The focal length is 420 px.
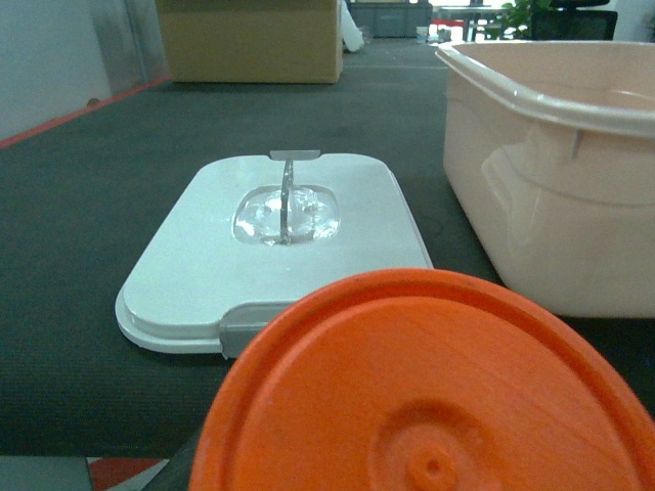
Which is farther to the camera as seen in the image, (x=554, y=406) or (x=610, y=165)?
(x=610, y=165)

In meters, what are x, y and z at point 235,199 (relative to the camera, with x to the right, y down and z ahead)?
(-0.106, -0.058, 0.432)

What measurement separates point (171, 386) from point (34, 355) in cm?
9.8

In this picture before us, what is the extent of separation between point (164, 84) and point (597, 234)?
1.21m

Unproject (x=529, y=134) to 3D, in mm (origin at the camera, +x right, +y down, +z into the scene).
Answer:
(105, -67, 225)

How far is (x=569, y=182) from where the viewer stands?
218mm

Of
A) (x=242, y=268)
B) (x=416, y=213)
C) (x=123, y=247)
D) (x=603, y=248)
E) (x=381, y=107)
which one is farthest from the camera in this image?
(x=381, y=107)

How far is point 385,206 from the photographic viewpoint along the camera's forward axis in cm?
41.4

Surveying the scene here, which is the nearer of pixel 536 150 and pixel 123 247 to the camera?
pixel 536 150

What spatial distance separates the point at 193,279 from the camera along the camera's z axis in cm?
31.0

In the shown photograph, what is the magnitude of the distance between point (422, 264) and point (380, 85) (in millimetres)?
917

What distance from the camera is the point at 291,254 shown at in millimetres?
345

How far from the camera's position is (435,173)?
1.733 ft

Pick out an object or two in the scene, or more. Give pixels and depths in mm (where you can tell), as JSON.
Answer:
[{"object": "brown cardboard carton", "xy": [252, 40]}, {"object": "lid", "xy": [204, 246], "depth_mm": 355}, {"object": "box", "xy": [553, 204], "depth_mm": 232}, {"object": "round orange capacitor", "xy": [431, 400], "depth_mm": 73}]

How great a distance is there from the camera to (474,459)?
0.223 ft

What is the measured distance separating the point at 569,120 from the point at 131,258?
34.2cm

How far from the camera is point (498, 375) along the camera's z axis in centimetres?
7.4

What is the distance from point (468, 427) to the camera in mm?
70
